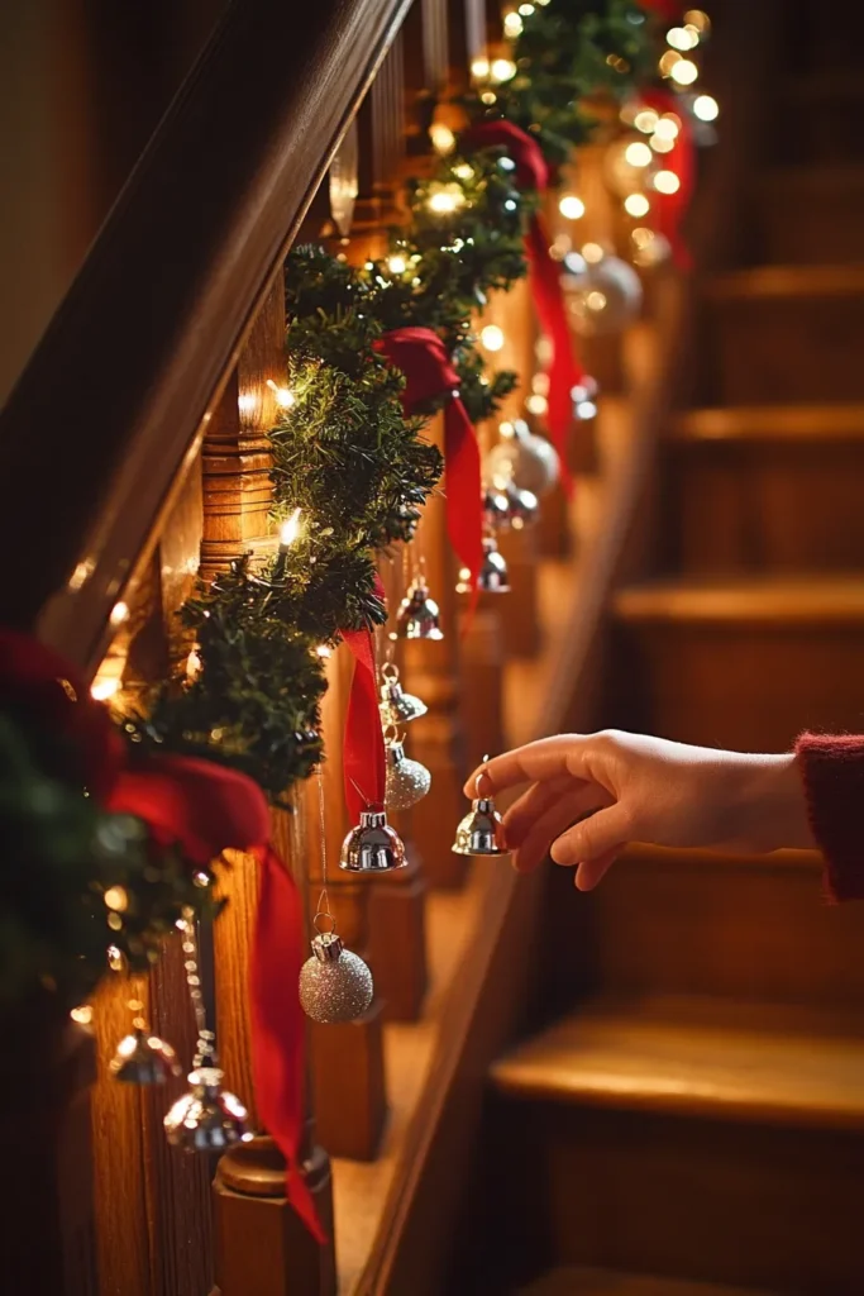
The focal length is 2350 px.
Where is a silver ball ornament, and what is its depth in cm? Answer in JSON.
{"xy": [334, 982], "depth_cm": 129.7}
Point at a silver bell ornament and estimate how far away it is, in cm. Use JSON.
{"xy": [208, 1113], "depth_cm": 112.8}
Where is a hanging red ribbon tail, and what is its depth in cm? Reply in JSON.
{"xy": [281, 1025], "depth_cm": 114.4}
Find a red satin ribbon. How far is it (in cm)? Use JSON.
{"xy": [540, 279], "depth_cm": 163.4}
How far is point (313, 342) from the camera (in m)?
1.336
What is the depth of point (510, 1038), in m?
1.656
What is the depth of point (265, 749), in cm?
111.0
